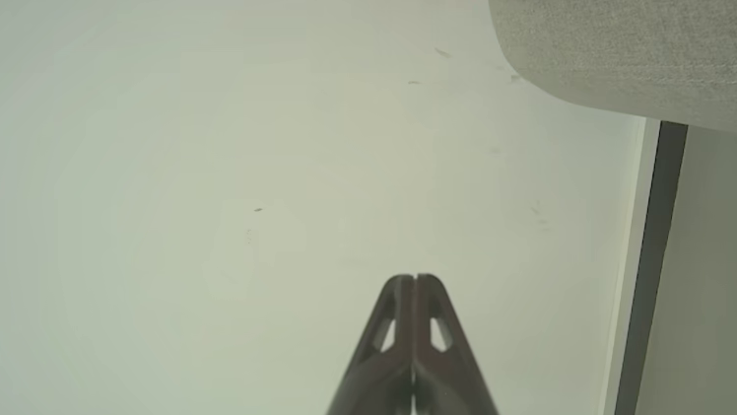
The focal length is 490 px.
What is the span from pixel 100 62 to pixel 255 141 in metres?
0.189

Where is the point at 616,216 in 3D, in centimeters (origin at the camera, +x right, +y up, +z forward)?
(35.6, -0.9, 65.9)

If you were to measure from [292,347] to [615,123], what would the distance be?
561mm

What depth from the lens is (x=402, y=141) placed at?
64.1 cm

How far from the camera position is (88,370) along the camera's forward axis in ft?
2.457

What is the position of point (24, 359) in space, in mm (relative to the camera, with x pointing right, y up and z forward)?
(-504, -223, 742)

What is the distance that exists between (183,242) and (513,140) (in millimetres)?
465

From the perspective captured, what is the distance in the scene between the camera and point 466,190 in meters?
0.657

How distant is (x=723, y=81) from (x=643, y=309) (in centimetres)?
61.1

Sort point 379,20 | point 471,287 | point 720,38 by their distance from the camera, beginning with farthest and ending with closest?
point 471,287
point 379,20
point 720,38

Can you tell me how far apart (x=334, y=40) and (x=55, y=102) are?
0.337 meters

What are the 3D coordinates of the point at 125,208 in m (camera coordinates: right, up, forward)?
(-0.312, -0.004, 0.677)

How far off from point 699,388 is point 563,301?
0.233m

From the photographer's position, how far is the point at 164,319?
0.727 meters

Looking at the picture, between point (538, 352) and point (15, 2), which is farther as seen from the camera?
point (538, 352)

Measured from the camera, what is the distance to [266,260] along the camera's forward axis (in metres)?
0.699

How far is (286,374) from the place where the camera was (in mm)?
756

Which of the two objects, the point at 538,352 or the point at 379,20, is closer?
the point at 379,20

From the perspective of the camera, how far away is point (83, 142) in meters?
0.650

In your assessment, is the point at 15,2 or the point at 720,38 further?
the point at 15,2

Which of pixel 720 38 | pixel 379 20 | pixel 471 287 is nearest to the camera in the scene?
pixel 720 38

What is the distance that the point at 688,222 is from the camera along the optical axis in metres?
0.641

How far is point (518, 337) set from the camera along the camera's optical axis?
72.5 centimetres
